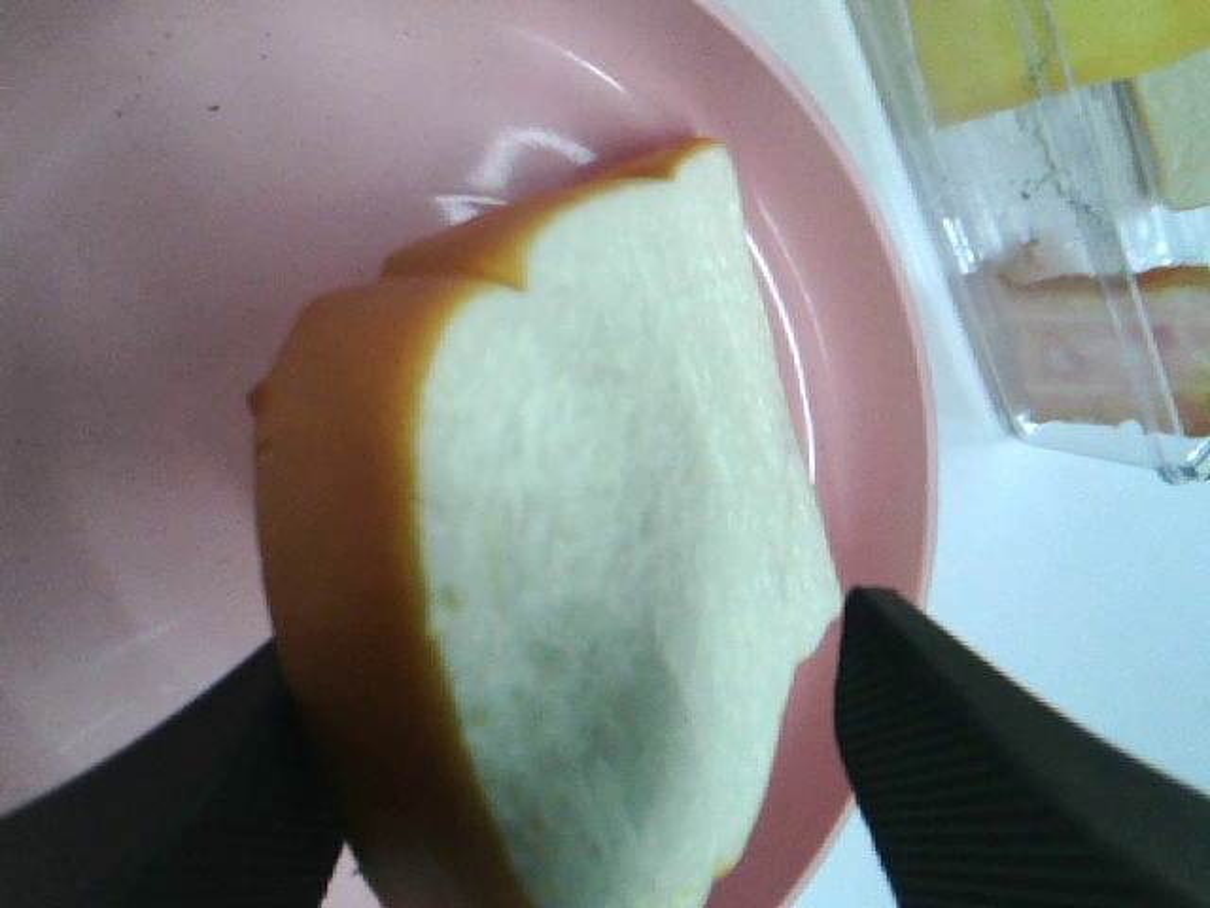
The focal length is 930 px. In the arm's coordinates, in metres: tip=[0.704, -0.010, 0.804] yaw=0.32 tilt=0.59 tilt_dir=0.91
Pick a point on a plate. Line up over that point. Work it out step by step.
Plate: at (216, 161)
Spot straight below the gripper: (423, 559)
Error right in the image ~ -0.037 m
Error up in the image ~ 0.070 m
Image right, in the arm's axes = (cos(yaw), sin(yaw)) = (cos(0.32), sin(0.32)) = (0.949, 0.315)
Image up, in the arm's axes = (-sin(yaw), cos(yaw)) = (-0.315, 0.949)
Move = error right * image right + error up * image up = -0.037 * (0.949, 0.315) + 0.070 * (-0.315, 0.949) = (-0.057, 0.055) m
New position = tip + move = (0.704, -0.010) + (-0.057, 0.055) = (0.647, 0.045) m
Length of the move = sqrt((-0.057)**2 + 0.055**2) = 0.079 m
Lined up before moving (within 0.02 m)? 0.079 >= 0.02, so no
